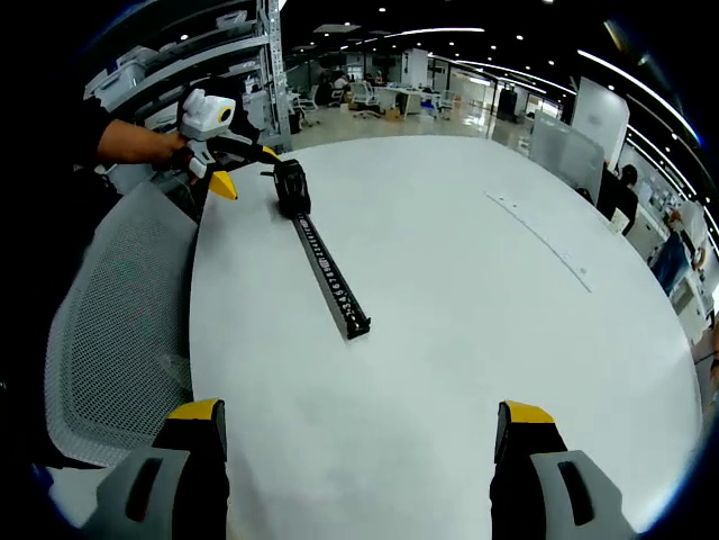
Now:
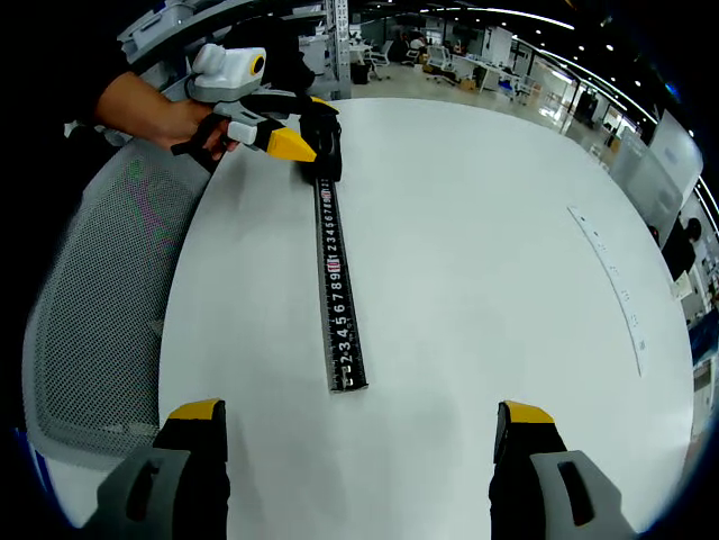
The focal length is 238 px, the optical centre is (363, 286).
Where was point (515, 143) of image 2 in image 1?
[437, 157]
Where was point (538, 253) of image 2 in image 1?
[468, 228]
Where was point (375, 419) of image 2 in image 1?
[383, 353]
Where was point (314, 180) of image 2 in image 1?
[292, 215]
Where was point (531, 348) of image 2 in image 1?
[481, 285]
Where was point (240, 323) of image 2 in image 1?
[261, 317]
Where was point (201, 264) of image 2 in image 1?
[213, 287]
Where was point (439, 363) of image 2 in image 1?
[416, 307]
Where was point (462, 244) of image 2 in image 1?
[409, 234]
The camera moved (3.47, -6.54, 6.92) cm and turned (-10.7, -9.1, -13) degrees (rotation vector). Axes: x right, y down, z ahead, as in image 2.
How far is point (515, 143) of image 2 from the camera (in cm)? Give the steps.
Same point in image 1: (437, 157)
Lens distortion: too large to triangulate
Depth by eye ~ 34.2 cm
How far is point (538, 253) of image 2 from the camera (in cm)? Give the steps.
Same point in image 1: (468, 228)
Lens distortion: too large to triangulate
Depth by eye ~ 21.5 cm
